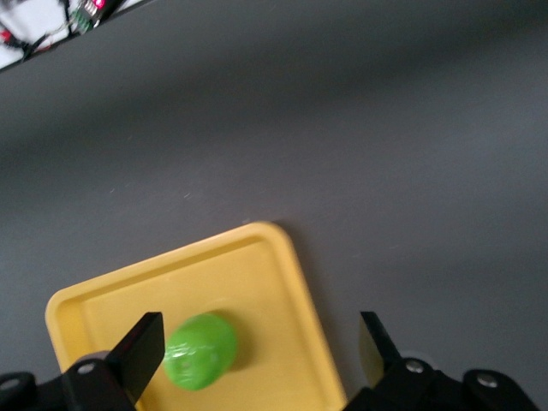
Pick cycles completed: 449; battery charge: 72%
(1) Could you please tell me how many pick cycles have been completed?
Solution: 449 pick cycles
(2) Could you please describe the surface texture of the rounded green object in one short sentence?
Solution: Its surface is smooth and shiny, with bright highlights.
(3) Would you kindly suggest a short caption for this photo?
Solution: Green object on a yellow tray
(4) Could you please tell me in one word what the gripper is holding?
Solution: Nothing
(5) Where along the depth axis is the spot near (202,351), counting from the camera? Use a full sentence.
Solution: Along the camera's viewing axis, the spot near (202,351) is 324 millimeters out.
